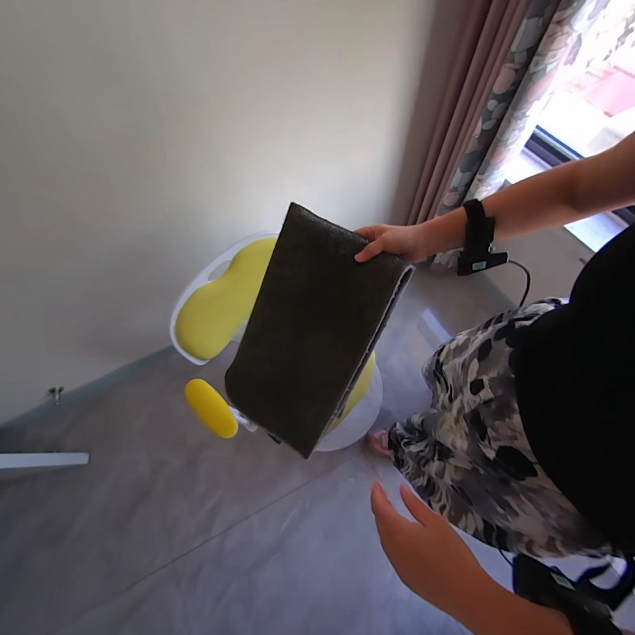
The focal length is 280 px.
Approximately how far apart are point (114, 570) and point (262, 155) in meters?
1.379

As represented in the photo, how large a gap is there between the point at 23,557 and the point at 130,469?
12.43 inches

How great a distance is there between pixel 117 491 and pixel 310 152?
1350 millimetres

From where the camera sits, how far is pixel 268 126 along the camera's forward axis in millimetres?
809

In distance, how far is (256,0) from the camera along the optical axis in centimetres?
48.4

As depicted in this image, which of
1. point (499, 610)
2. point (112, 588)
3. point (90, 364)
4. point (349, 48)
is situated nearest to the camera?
point (499, 610)

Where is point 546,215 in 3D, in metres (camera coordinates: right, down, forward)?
(0.286, -0.127, 0.354)

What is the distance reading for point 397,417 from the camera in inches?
43.47

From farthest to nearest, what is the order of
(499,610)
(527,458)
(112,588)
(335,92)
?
(112,588) → (335,92) → (527,458) → (499,610)

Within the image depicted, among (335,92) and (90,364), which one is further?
(90,364)

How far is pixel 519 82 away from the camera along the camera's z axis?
2.160 ft

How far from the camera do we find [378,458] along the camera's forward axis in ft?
3.421

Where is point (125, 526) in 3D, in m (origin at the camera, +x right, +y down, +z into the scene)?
(-0.645, 0.699, 0.952)

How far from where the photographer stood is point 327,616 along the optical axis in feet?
2.770

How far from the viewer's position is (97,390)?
1.106 meters

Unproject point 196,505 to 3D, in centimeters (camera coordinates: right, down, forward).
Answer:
(-42.5, 65.9, 99.7)

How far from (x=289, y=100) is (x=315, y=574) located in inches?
55.08

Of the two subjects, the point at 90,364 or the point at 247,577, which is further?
the point at 90,364

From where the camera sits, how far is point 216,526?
977 millimetres

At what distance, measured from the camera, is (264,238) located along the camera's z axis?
0.688 meters

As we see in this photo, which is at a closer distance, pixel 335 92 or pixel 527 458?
pixel 527 458

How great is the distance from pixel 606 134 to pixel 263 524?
1865 mm

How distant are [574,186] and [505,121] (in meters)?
0.538
